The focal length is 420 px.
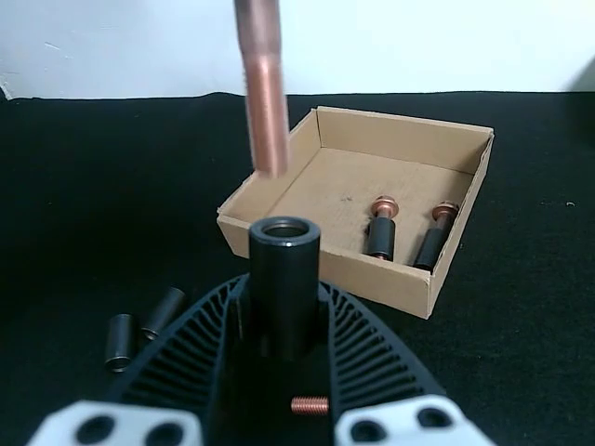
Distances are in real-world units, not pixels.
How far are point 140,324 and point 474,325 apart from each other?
0.22 meters

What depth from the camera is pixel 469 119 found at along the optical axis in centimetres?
40.0

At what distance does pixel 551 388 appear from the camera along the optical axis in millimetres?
218

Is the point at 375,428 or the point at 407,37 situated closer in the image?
the point at 375,428

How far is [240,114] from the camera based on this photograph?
49.8 centimetres

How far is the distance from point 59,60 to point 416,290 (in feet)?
1.86

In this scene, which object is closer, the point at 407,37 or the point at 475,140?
the point at 475,140

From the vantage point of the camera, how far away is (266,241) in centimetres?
11.1

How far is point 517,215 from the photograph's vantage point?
30.6 centimetres

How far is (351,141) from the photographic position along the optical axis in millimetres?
380

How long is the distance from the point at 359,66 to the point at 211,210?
0.22 metres

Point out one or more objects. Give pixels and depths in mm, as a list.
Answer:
- cardboard box (344,181): 361 mm
- upright black sleeve (284,265): 112 mm

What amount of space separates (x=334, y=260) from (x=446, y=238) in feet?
0.25

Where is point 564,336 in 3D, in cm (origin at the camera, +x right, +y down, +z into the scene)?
(15.2, 6.7, 23.6)

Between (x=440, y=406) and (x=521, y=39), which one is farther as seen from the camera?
(x=521, y=39)

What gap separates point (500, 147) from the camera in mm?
362

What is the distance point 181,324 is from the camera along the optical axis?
106 millimetres

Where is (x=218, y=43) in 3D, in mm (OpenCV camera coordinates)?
(-84, -197, 481)
